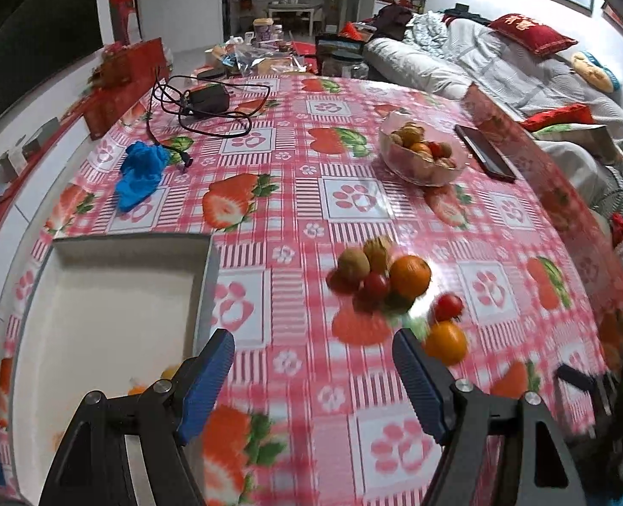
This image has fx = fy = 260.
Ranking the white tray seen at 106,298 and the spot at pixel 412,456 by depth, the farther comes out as the white tray seen at 106,298.
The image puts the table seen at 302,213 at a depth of 260mm.
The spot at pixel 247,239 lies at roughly 238mm from the camera.
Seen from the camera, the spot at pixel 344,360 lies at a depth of 180mm.
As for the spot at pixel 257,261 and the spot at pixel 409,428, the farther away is the spot at pixel 257,261.
